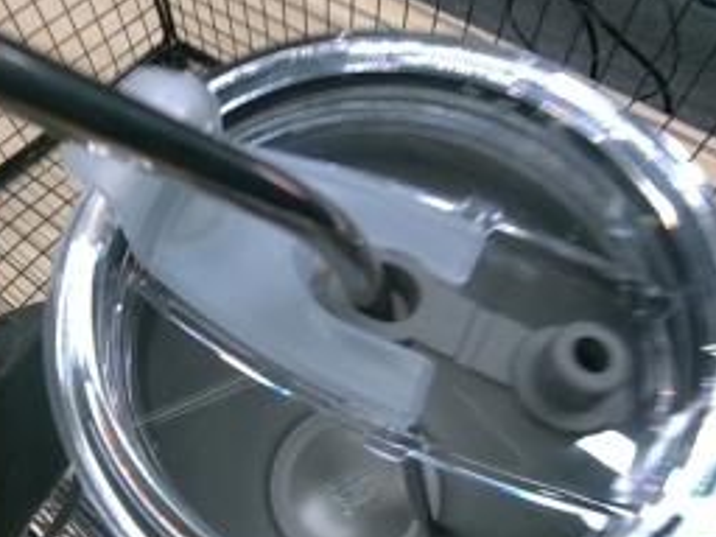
> i need the depth for the point at (124, 9)
Answer in centimeters. Round it.
Close to 37 centimetres.
> So how far away from us is the point at (118, 6) in this picture? Answer in centimeters. Round it.
Maybe 37 centimetres.
> If I'm looking through this camera, how far away is the point at (116, 76)? Answer in centimeters. Round it.
It's 34 centimetres away.
> Tell me if the point at (261, 26) is beyond 17 centimetres from the camera.
yes
> What is the direct line distance between the point at (261, 26) and the point at (160, 37)? Answer in centimeters. Round it.
Around 6 centimetres, point to point.
